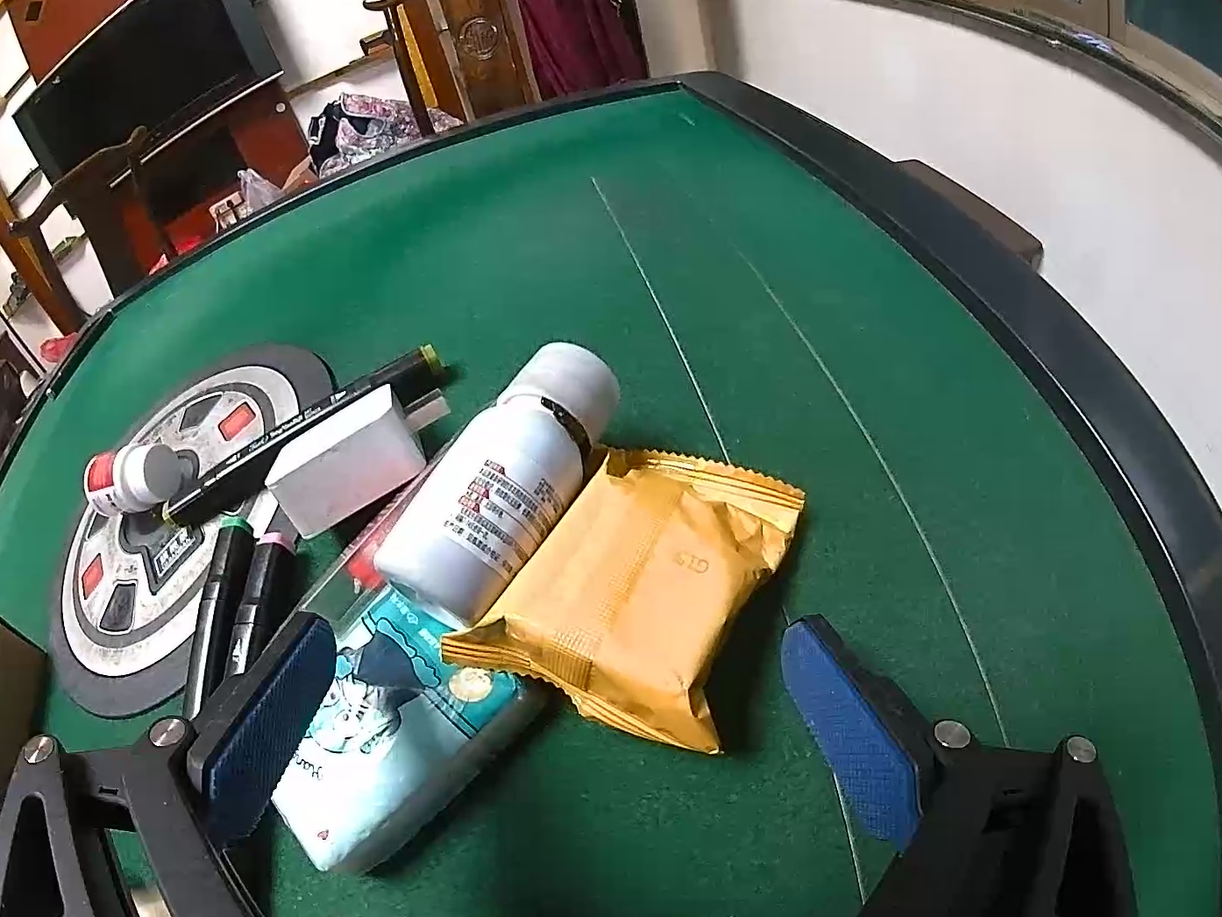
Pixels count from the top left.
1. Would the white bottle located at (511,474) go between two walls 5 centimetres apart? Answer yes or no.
yes
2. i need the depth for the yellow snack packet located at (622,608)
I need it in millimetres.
Approximately 114 millimetres.
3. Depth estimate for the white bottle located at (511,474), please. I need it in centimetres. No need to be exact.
13 centimetres from the camera.
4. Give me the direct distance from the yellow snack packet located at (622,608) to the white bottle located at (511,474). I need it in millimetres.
roughly 42 millimetres
